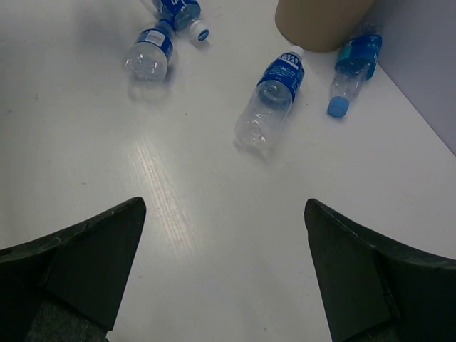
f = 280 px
### Width of the bottle @ (258, 125) greater than 2 inches? Write 1 for yes and 0 for no.
1

### Quick one: depth of the bottle @ (258, 125)?
About 17.1 inches

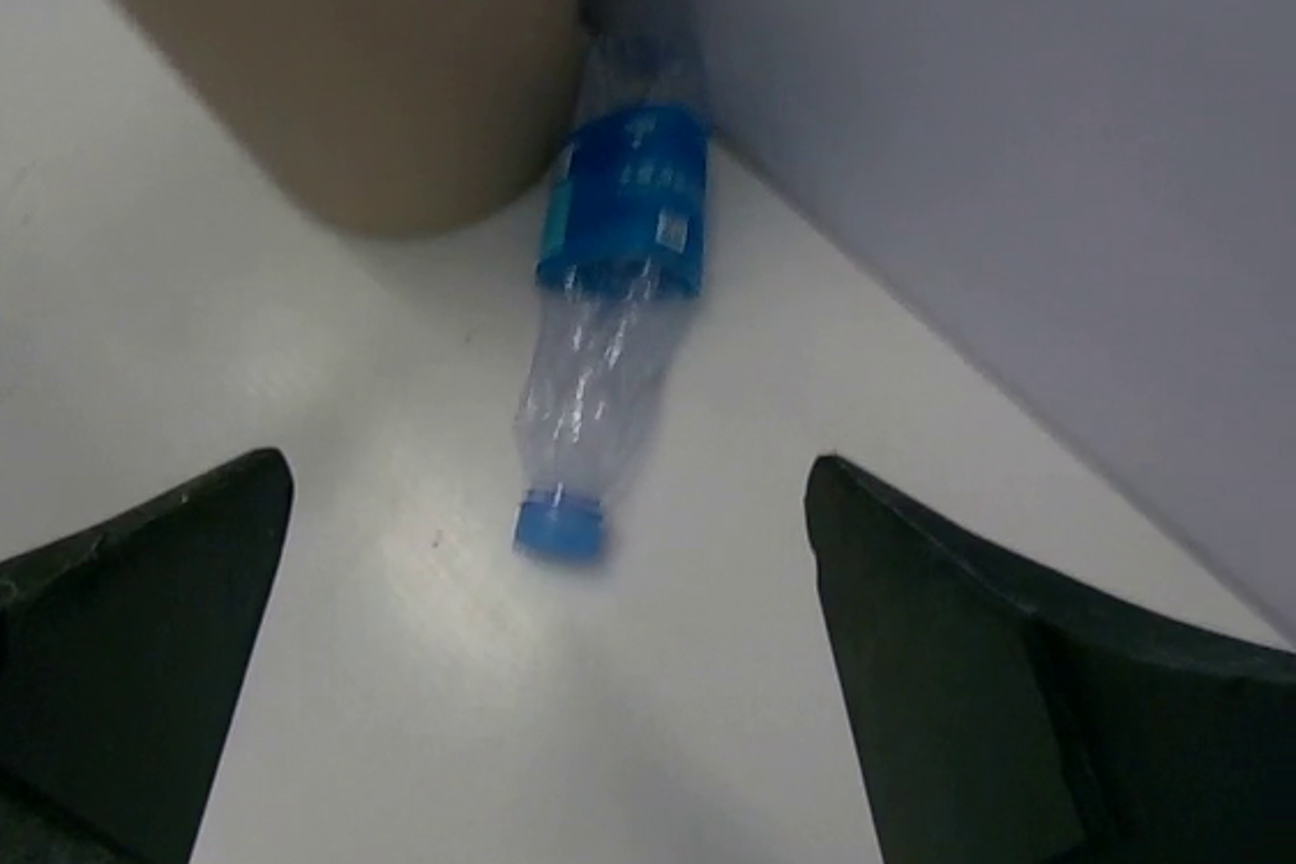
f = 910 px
### Quick one: depth of the bottle @ (621, 254)?
About 13.5 inches

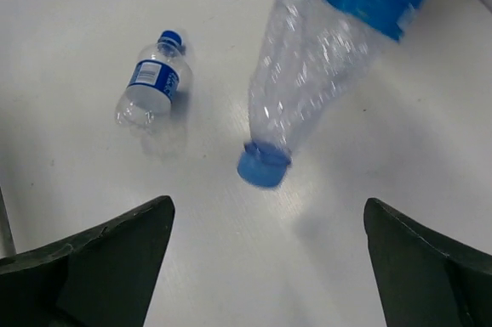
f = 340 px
### Quick one: depth of the bottle @ (146, 100)?
About 16.0 inches

